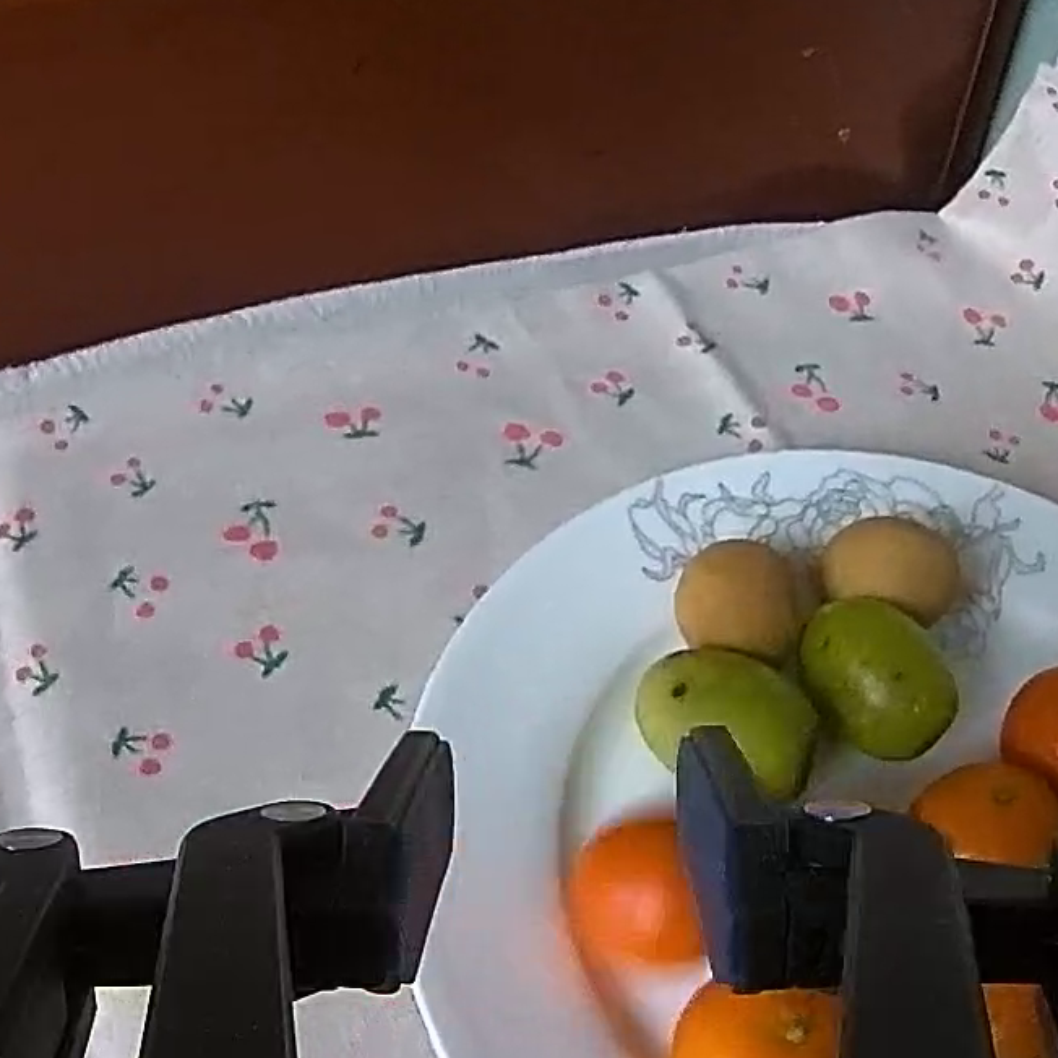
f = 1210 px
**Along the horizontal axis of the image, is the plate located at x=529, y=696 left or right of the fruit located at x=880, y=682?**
left

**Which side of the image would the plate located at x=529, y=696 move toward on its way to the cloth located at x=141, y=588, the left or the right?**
left

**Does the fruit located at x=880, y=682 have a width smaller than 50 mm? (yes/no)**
yes

